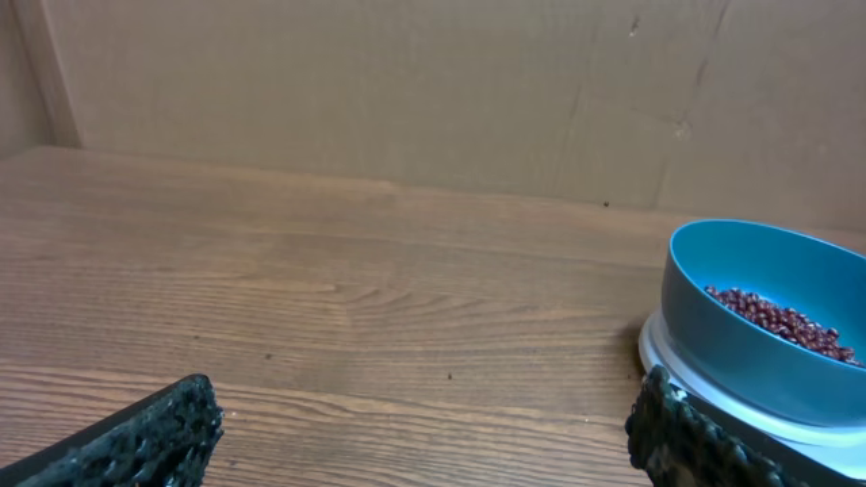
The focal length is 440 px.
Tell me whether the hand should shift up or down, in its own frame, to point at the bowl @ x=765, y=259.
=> down
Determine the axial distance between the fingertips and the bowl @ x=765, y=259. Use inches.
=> 9.6 in
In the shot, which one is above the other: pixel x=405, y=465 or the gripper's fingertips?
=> the gripper's fingertips
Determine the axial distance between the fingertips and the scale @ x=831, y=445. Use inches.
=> 4.4 in
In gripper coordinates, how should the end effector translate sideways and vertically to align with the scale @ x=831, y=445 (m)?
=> right: 0.239 m; down: 0.151 m
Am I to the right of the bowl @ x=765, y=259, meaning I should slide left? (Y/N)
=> N
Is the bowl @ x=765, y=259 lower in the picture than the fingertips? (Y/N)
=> N
